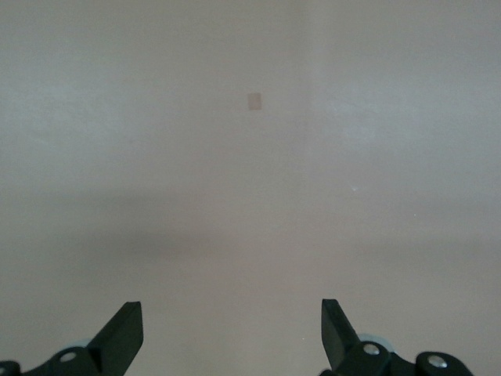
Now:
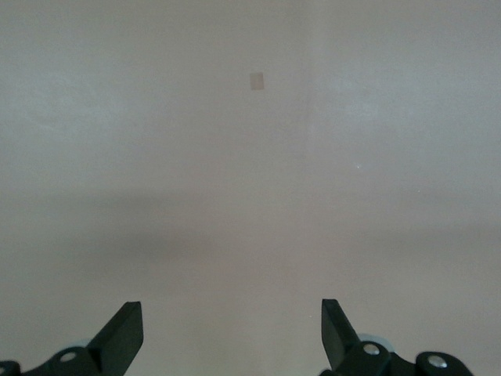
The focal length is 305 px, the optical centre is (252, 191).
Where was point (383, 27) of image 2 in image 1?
[382, 51]
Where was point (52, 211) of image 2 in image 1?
[44, 225]
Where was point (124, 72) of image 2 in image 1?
[121, 89]
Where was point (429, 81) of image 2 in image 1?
[426, 106]
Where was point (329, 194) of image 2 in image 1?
[325, 216]
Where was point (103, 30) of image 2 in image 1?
[102, 46]
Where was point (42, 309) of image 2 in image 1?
[29, 325]
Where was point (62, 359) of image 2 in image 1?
on the gripper
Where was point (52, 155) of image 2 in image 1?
[46, 169]
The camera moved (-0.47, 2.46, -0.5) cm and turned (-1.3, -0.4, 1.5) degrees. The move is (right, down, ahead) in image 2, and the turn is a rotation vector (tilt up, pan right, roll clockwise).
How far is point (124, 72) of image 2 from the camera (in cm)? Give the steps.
Match in image 1: (121, 89)
Lens distortion: small
With the camera's turn undone = (121, 89) rotated by (1.3, 0.4, -1.5) degrees = (120, 85)
Disparity in y = 85 - 72 = 13 px
Pixels from centre = 85 - 191 = -106 px
Depth = (focal length * move down - pixels from centre * move ahead) / disparity = (305 * 2.46 - (-106) * (-0.5)) / 13 = (750.3 - 53) / 13 = 697.3 / 13 = 53.6 cm
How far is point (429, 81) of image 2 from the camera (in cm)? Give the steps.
Match in image 1: (426, 106)
Lens distortion: small
With the camera's turn undone = (426, 106) rotated by (1.3, 0.4, -1.5) degrees = (428, 94)
Disparity in y = 94 - 81 = 13 px
Pixels from centre = 94 - 191 = -97 px
Depth = (focal length * move down - pixels from centre * move ahead) / disparity = (305 * 2.46 - (-97) * (-0.5)) / 13 = (750.3 - 48.5) / 13 = 701.8 / 13 = 54.0 cm
